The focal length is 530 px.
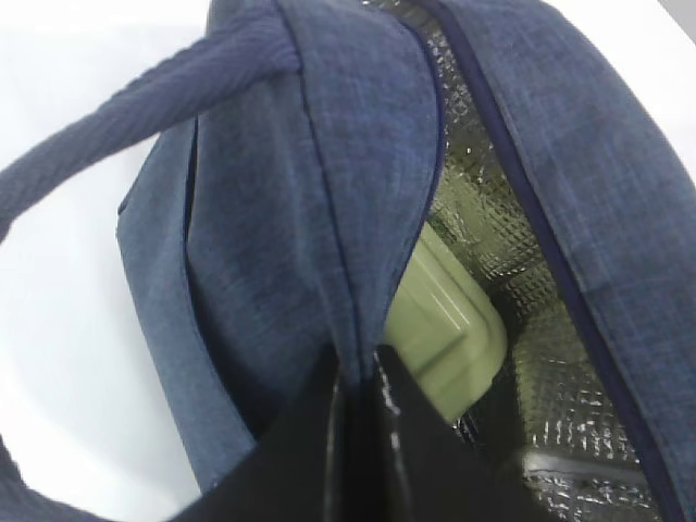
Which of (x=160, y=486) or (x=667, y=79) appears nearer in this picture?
(x=160, y=486)

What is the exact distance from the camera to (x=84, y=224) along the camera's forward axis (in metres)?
0.30

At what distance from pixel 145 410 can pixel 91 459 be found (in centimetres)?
3.1

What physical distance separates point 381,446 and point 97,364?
23.2 cm

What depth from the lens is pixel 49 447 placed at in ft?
0.82

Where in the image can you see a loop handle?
(131,141)

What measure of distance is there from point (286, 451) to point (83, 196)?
270mm

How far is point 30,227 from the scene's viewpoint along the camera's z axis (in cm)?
28.6

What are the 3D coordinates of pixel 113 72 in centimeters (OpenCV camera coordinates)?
(-14.6, -10.7, 33.6)

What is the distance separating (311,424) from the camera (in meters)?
0.08

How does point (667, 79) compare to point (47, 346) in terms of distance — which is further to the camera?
point (667, 79)

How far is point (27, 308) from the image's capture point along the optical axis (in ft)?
0.89

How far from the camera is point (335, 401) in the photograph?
0.09 meters

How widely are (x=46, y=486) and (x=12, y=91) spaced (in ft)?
0.71

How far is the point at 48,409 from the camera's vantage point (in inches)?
10.09

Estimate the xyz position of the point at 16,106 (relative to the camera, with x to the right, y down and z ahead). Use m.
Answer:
(-0.188, -0.078, 0.307)

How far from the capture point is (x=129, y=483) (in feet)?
0.84
